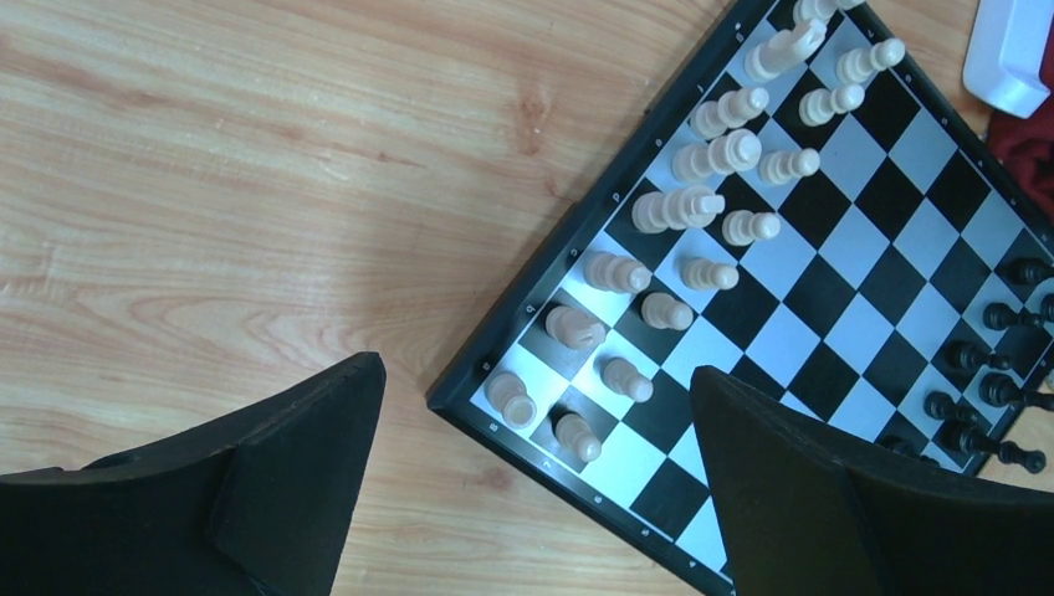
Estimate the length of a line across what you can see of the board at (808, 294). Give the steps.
Physical size ≈ 27.7 cm
Edges: (619, 535), (954, 111)
Apparent size = √((954 - 619)² + (535 - 111)²) = 540 px
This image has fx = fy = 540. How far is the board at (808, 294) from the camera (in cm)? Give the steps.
Distance = focal length × physical size / apparent size = 540 × 27.7 / 540 = 27.7 cm
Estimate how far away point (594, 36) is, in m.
0.25
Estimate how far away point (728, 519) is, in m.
0.12
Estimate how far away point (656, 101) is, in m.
0.26
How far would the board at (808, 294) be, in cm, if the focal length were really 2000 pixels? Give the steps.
Distance = focal length × physical size / apparent size = 2000 × 27.7 / 540 = 102.6 cm
